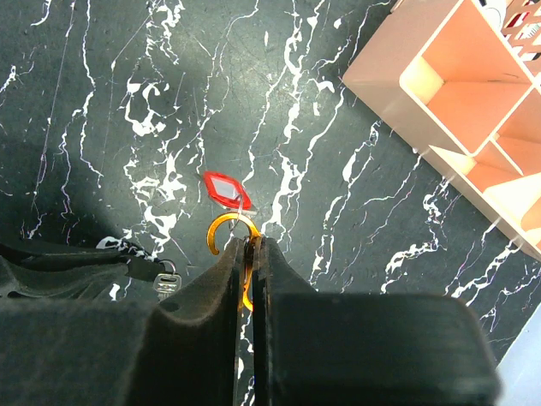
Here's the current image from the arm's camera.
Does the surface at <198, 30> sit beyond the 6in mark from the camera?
yes
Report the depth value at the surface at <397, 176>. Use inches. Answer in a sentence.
Seen from the camera, the surface at <397, 176> lies at a depth of 12.9in.
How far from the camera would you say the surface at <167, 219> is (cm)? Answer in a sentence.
The camera sees the surface at <167, 219> at a depth of 29.4cm.
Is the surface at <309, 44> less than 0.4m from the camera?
yes
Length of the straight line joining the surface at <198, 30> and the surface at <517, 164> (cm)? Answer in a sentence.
The straight-line distance between the surface at <198, 30> and the surface at <517, 164> is 28.8cm.
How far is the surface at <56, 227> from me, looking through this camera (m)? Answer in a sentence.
Looking through the camera, the surface at <56, 227> is about 0.275m away.
